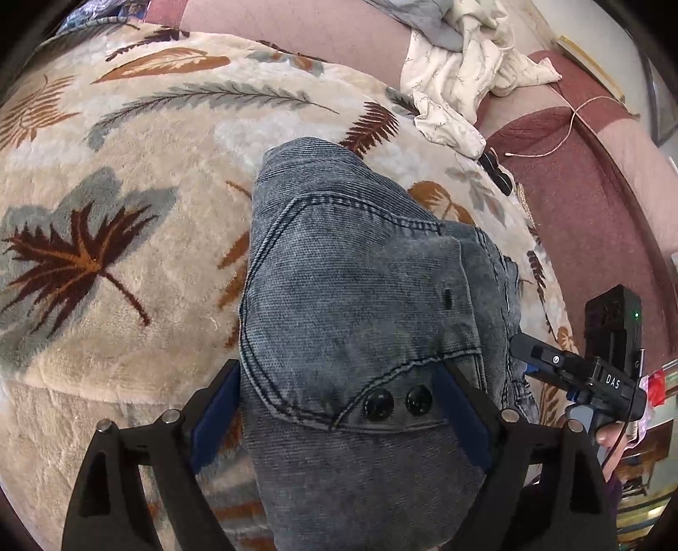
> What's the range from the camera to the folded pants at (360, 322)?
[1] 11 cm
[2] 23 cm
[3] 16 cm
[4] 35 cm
[1] 11 cm
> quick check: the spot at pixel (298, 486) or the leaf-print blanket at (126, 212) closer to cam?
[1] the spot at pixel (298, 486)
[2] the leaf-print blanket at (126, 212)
[1] the spot at pixel (298, 486)
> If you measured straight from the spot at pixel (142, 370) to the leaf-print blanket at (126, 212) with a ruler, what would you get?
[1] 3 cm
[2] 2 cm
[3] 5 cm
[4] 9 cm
[4] 9 cm
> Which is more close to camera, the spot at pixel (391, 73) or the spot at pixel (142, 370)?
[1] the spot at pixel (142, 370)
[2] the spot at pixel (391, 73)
[1] the spot at pixel (142, 370)
